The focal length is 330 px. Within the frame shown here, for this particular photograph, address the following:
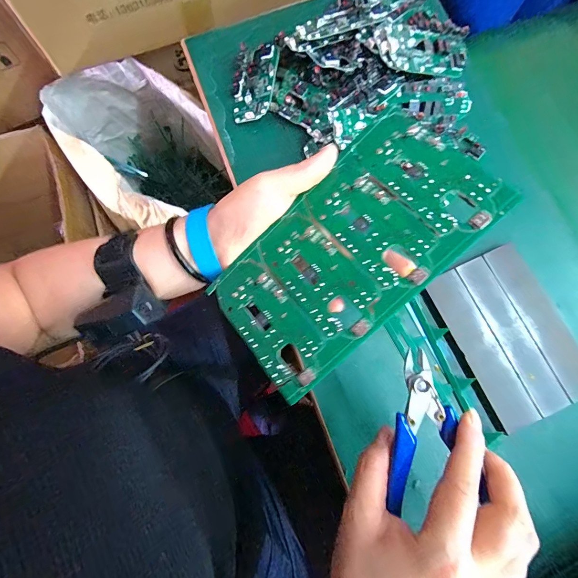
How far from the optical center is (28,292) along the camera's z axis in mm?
268

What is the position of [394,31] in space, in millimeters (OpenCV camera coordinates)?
(96, -238, 303)

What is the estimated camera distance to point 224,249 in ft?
0.82

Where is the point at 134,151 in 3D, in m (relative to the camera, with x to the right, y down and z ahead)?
(-0.342, -0.305, 0.708)

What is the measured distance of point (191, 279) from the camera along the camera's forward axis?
0.886ft

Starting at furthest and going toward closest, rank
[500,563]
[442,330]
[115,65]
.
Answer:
1. [115,65]
2. [442,330]
3. [500,563]

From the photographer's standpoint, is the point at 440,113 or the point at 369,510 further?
the point at 440,113

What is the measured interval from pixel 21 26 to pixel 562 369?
2.459 feet

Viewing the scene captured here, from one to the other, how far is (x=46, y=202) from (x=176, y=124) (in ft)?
1.11

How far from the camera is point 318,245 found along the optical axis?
0.761ft

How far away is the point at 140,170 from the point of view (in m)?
0.73

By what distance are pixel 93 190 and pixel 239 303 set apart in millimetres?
470

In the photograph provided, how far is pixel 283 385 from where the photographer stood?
22.4 cm

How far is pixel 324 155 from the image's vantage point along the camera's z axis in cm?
22.6

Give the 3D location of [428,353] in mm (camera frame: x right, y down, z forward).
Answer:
(130, 60, 308)

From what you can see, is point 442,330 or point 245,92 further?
point 245,92

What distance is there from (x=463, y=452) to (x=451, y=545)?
46mm

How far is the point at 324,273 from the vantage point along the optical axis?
227mm

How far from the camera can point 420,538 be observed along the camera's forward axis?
0.18 m

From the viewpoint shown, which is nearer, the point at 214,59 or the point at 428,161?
the point at 428,161

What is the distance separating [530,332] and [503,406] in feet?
0.24

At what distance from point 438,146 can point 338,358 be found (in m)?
0.15

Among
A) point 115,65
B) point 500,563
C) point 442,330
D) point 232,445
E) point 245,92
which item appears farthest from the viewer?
point 115,65
